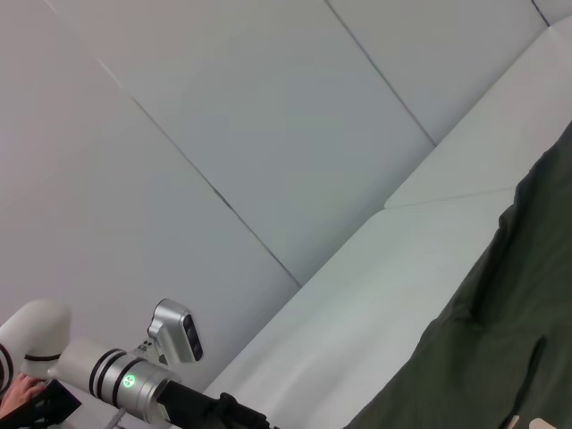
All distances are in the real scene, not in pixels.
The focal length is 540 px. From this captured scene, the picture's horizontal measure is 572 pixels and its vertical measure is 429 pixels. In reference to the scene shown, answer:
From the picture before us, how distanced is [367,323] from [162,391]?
261 mm

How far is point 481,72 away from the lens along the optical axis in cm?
113.9

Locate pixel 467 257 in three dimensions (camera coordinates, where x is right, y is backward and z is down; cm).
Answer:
(20.5, -63.2, 4.8)

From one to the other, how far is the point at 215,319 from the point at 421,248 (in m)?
0.415

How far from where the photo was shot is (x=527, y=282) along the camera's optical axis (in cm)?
50.5

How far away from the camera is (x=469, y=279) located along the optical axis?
0.539 meters

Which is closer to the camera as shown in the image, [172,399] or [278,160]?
[172,399]

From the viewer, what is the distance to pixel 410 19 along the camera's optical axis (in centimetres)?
108.6

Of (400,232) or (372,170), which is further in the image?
(372,170)

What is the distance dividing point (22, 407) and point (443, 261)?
1548mm

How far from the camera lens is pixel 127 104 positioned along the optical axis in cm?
92.6

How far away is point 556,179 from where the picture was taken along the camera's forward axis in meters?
0.621

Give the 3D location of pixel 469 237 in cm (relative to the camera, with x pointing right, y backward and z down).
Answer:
(21.9, -66.8, 2.6)

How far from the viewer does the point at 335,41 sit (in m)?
1.041

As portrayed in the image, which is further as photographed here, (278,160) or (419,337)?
(278,160)

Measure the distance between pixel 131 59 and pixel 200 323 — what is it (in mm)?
471

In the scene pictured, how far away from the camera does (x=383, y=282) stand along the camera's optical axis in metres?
0.736
